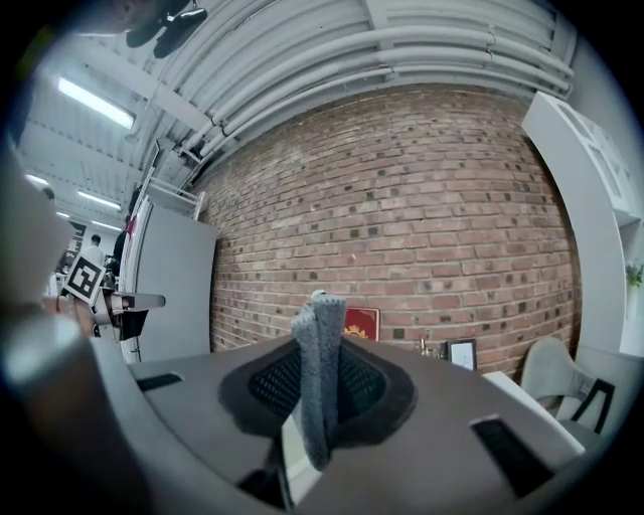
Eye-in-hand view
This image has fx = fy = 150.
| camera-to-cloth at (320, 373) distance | 3.4 inches |
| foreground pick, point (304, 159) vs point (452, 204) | point (452, 204) |
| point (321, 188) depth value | 30.5 inches |
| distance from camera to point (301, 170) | 34.1 inches |
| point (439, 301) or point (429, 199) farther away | point (429, 199) |
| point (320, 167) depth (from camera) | 31.9 inches |
